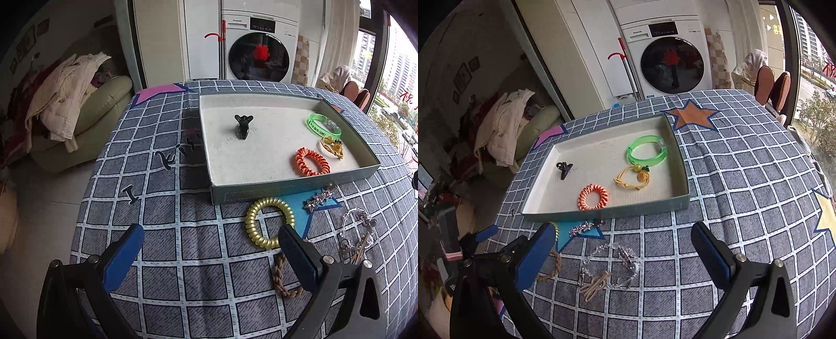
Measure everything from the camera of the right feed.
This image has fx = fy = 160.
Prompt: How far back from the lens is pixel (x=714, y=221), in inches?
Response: Along the camera's viewing axis, pixel (x=714, y=221) is 7.0 in out.

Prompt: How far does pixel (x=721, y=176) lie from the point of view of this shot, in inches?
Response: The camera sees pixel (x=721, y=176) at a depth of 8.3 in.

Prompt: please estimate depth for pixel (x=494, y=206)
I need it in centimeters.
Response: The estimated depth of pixel (x=494, y=206) from the camera is 130.3 cm.

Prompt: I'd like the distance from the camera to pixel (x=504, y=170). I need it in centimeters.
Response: In this image, the depth of pixel (x=504, y=170) is roughly 105.8 cm.

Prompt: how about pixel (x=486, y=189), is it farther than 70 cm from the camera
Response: yes

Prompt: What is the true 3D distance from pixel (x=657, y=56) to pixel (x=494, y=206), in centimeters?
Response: The direct distance between pixel (x=657, y=56) and pixel (x=494, y=206) works out to 206.4 cm.

